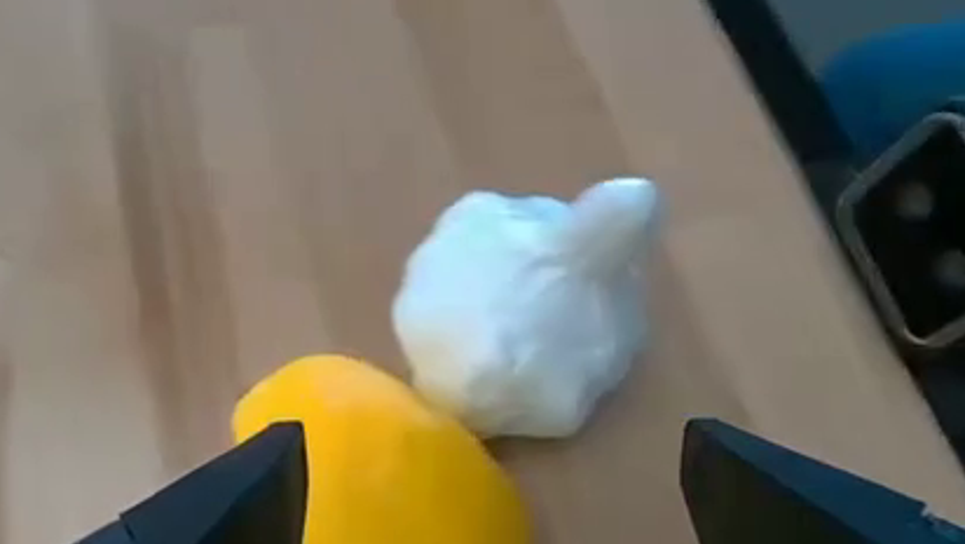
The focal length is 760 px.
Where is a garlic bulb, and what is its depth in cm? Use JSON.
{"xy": [518, 313], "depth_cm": 14.9}
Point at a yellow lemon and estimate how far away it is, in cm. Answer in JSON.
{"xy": [420, 535], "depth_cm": 13.2}
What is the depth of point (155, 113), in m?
0.22
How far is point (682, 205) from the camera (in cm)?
20.8
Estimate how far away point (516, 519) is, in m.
0.14
